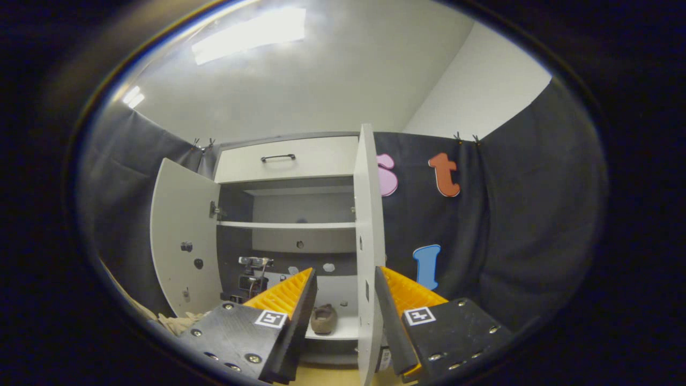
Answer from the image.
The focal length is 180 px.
Input: From where this photo was taken, how far away is pixel (295, 151), in millimeters? Leave out the unit.
Output: 501
Input: Of the two, pixel (298, 75) and pixel (417, 267), which one is farther back?
Output: pixel (298, 75)
Input: Let me check the distance from pixel (298, 75) to pixel (431, 83). (Unit: millimeters) Leave out the unit.
Output: 1320
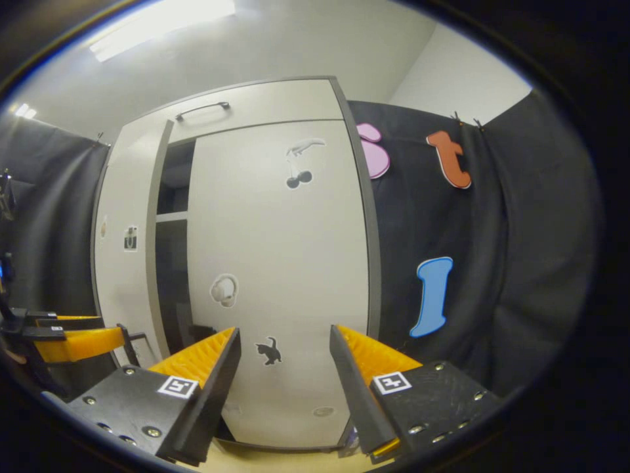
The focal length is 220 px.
Input: From where this photo was taken, how far away is pixel (289, 259), in millimeters? Leave out the unit.
Output: 253
Input: Of the two, pixel (449, 213) and pixel (299, 267), which one is farther back?
Output: pixel (449, 213)
Input: Let me check the distance from pixel (449, 213) to pixel (305, 120). (Unit: millimeters) Leave out the unit.
Output: 552
